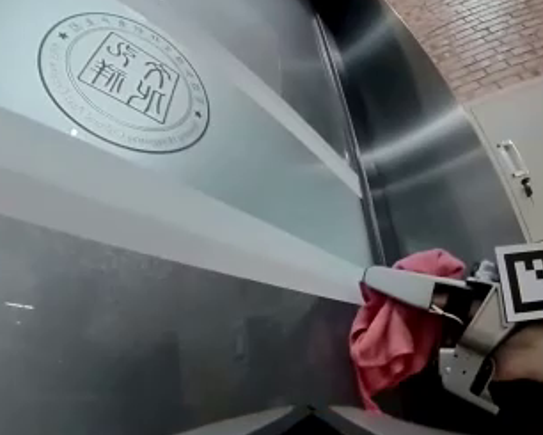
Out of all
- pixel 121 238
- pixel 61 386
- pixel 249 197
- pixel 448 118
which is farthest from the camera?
pixel 448 118

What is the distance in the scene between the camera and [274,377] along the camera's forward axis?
14.5cm

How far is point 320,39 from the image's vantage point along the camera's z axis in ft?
2.056

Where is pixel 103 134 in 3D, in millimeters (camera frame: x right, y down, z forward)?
(-86, -45, 129)

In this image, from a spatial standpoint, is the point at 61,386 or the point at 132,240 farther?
the point at 132,240

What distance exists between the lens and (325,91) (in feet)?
1.503

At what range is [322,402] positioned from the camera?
0.542ft

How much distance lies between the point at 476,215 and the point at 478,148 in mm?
142

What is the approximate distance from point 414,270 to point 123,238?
239 millimetres

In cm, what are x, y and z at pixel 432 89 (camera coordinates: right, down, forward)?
(34.7, -30.2, 53.4)

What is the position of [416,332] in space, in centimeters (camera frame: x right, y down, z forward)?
(13.5, 10.3, 21.1)

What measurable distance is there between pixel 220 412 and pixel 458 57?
1758 millimetres

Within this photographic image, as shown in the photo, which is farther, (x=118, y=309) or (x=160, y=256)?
(x=160, y=256)

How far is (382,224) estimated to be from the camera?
40.5 cm

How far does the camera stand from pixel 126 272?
11.0cm

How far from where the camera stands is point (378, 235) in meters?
0.378

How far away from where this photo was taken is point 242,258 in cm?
16.5

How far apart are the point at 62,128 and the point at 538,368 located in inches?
14.02

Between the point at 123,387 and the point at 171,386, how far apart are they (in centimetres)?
2.2

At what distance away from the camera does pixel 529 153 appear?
1.580 feet

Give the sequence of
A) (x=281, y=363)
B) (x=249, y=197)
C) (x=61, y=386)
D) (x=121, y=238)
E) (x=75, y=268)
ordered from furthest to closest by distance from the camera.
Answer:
1. (x=249, y=197)
2. (x=281, y=363)
3. (x=121, y=238)
4. (x=75, y=268)
5. (x=61, y=386)

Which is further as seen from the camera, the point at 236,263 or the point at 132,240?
the point at 236,263

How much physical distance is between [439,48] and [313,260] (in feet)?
5.651
